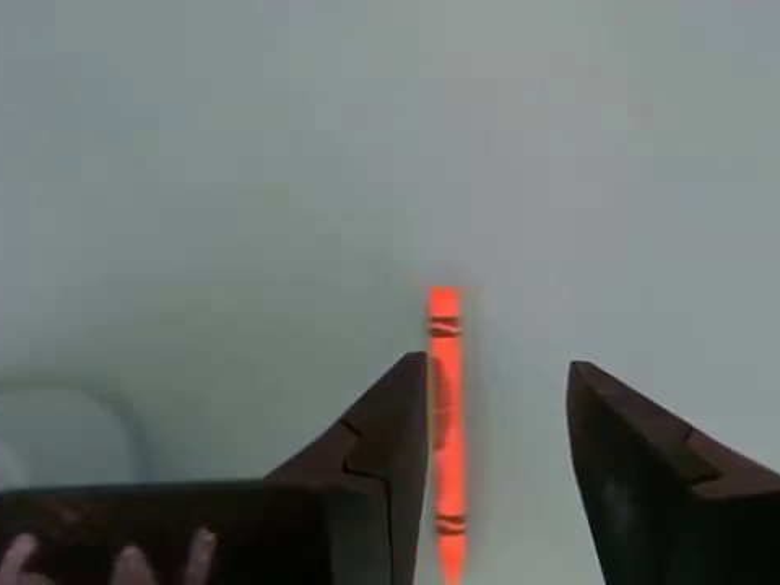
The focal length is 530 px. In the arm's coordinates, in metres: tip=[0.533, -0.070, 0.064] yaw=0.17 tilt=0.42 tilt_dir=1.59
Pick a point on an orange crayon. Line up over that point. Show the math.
Orange crayon: at (444, 426)
Going straight down, the gripper lands at: (480, 363)
Error right in the picture ≈ -0.011 m
Error up in the picture ≈ -0.018 m
Picture right, in the arm's axes = (cos(yaw), sin(yaw)) = (cos(0.17), sin(0.17)) = (0.986, 0.169)
Picture up, in the arm's axes = (-sin(yaw), cos(yaw)) = (-0.169, 0.986)
Move = error right · picture right + error up · picture up = -0.011 · (0.986, 0.169) + (-0.018) · (-0.169, 0.986) = (-0.008, -0.020) m
Goal = tip + move = (0.533, -0.070) + (-0.008, -0.020) = (0.525, -0.090) m
Distance to move = √((-0.008)² + (-0.020)²) = 0.022 m
Already lined up (within 0.02 m)? 0.022 ≥ 0.02, so no
